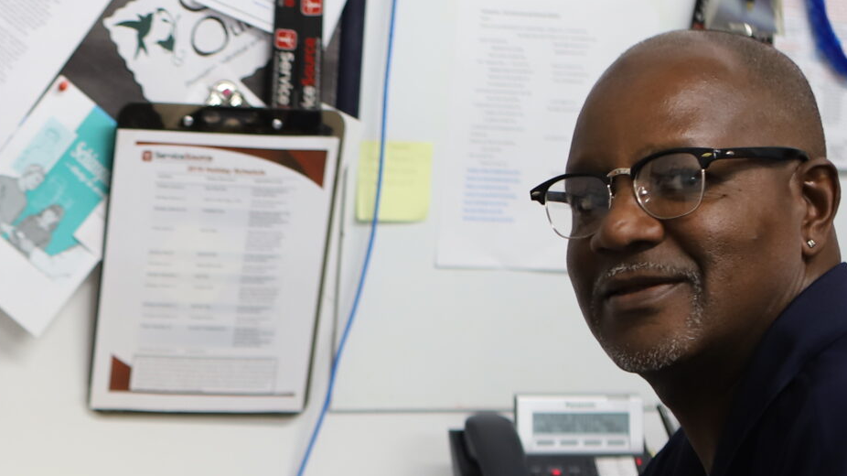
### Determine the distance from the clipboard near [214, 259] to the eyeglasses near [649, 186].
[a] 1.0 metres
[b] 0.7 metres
[b] 0.7 metres

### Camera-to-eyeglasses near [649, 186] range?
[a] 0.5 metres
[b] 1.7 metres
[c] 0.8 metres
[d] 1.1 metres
[b] 1.7 metres

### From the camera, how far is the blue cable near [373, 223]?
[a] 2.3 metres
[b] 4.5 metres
[a] 2.3 metres

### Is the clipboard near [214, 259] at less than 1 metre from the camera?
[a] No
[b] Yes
[a] No

